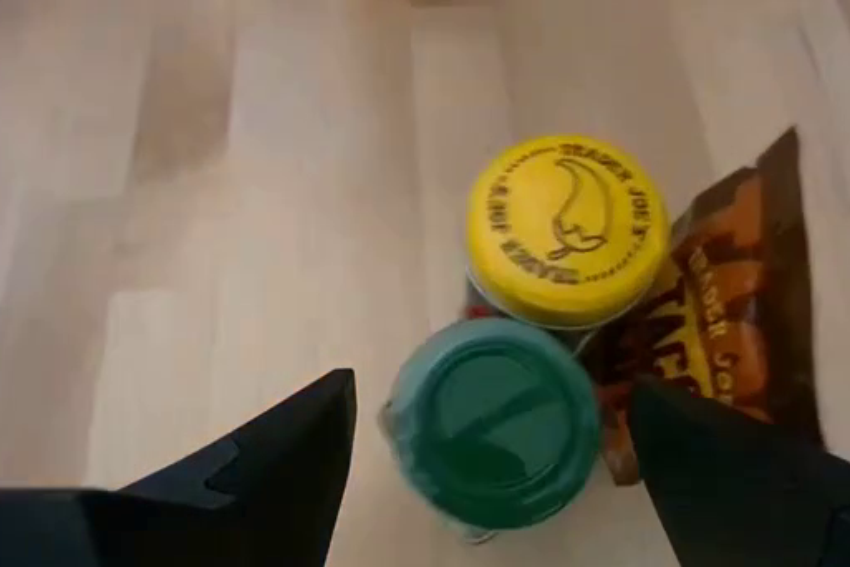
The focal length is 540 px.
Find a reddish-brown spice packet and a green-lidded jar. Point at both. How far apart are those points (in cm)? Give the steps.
Reddish-brown spice packet: pixel (724, 315), depth ≈ 12.5 cm
Green-lidded jar: pixel (492, 430), depth ≈ 10.9 cm
Gap in the image plane ≈ 6.1 cm
Depth gap = 12.5 - 10.9 = 1.6 cm
Total distance = √(gap in the image plane² + depth gap²) = √(6.1² + 1.6²) = 6.3 cm
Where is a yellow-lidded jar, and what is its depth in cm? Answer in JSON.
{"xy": [567, 227], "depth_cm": 12.4}
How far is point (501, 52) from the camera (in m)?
0.278
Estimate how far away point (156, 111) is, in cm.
26.8
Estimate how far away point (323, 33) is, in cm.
28.3
